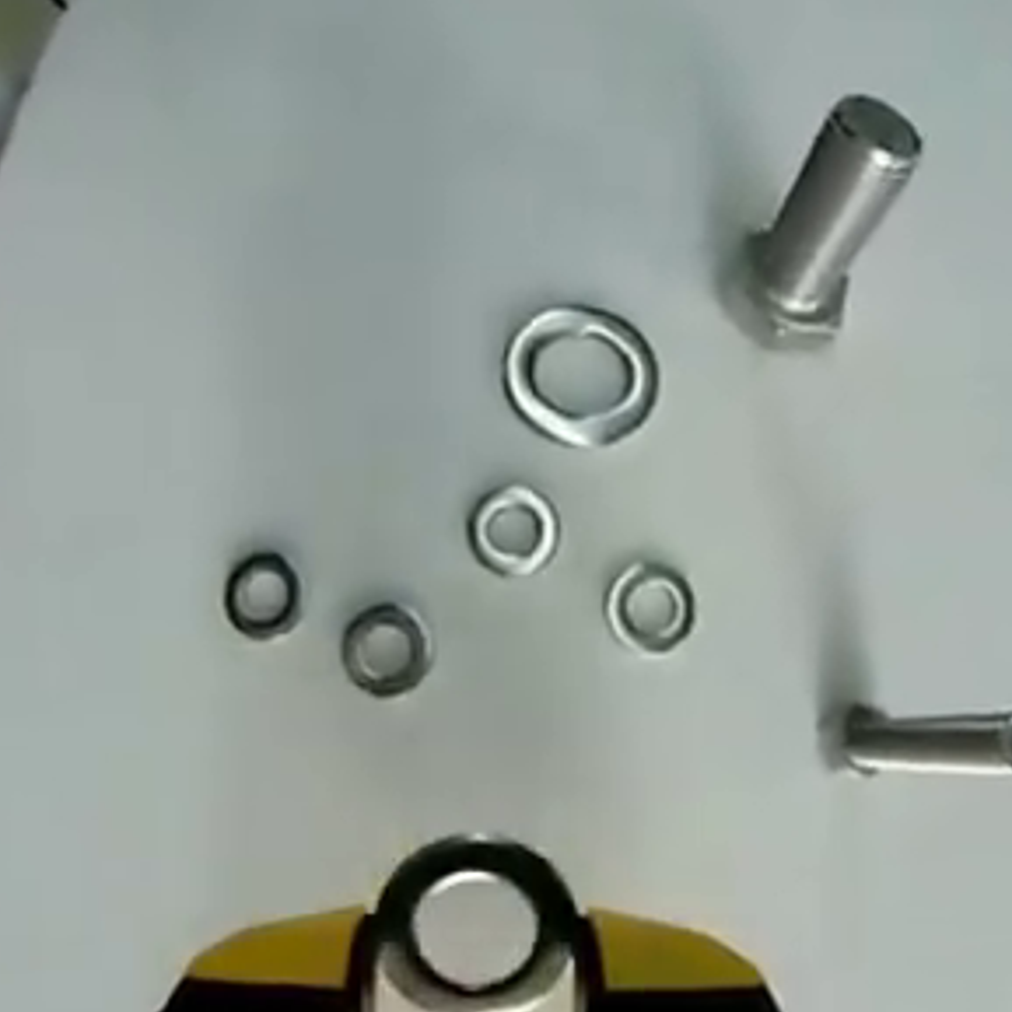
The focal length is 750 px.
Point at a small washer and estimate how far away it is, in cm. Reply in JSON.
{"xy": [642, 579], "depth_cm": 15.4}
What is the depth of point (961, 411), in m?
0.155
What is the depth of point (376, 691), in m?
0.154
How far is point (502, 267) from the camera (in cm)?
16.9
